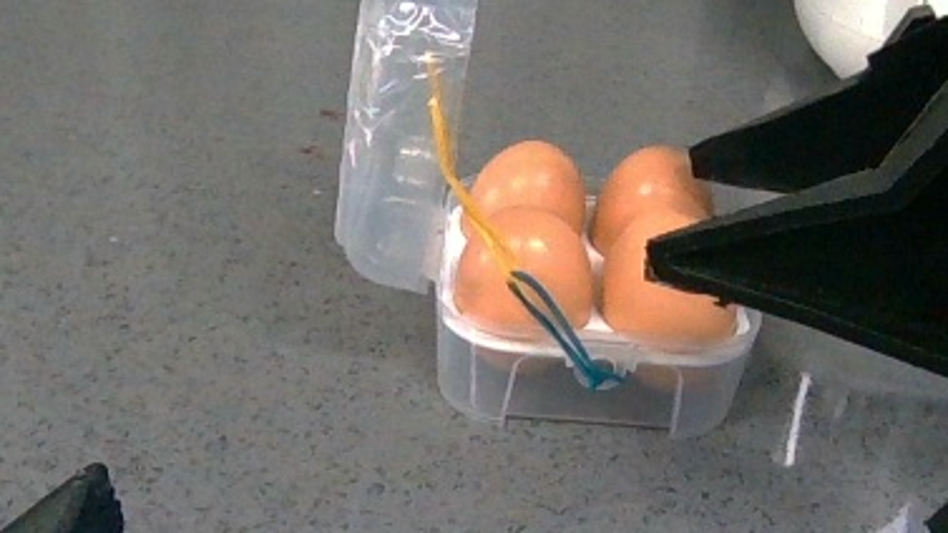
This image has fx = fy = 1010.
Straight-line range from the fingertips to the top egg seen at x=531, y=174: 0.234 m.
Projected onto the approach axis, the distance from the fingertips to the smooth brown egg seen at x=655, y=177 comes to 0.224 m.
To line the gripper up with the smooth brown egg seen at x=655, y=177, it needs to move 0.062 m to the right.
